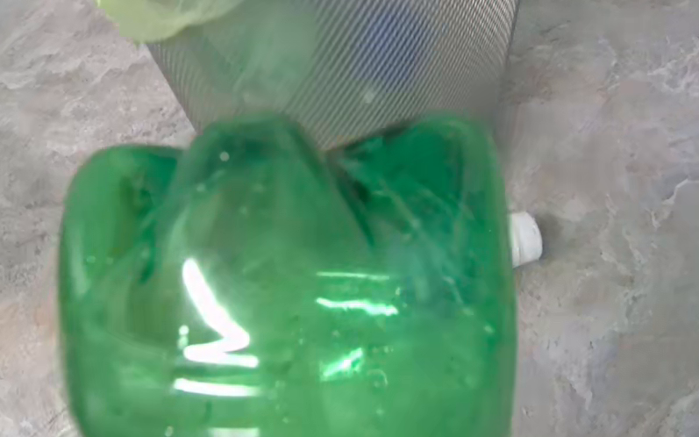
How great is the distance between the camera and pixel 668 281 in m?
0.380

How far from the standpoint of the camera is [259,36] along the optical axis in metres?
0.240

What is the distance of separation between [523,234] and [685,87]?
0.667 feet

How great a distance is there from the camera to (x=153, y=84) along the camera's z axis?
1.730 feet

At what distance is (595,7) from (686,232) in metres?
0.211

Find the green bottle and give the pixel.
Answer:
(281,387)

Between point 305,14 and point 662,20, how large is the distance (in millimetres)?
387

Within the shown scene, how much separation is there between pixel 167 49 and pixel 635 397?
30.8 centimetres

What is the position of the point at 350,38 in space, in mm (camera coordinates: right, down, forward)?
(0, -73, 249)

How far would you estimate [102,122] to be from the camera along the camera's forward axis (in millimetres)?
512

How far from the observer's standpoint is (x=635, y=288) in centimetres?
38.1

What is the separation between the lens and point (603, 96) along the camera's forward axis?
0.460 meters

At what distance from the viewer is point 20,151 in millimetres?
505

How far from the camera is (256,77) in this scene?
26.6 centimetres

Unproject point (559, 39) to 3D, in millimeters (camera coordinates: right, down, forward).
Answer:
(175, -142, 495)
